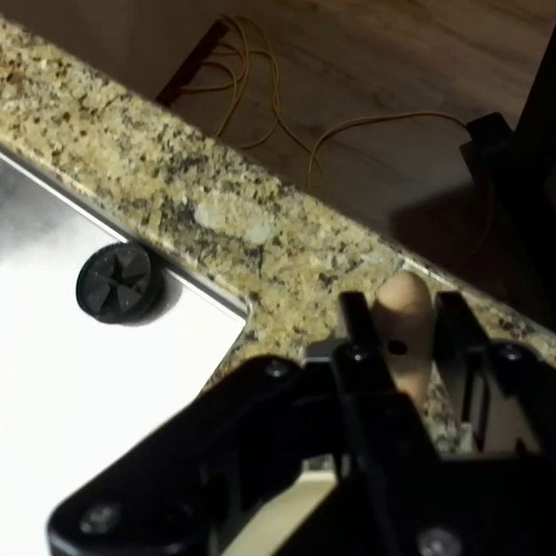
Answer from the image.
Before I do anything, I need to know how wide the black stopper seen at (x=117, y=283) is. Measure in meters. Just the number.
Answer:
0.088
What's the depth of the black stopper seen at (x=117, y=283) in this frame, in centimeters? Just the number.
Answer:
56.3
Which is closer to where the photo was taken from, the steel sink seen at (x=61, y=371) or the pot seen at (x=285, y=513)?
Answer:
pot
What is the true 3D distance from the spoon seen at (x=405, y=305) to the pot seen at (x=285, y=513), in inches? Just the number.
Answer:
8.3
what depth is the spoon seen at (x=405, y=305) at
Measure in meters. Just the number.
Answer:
0.162
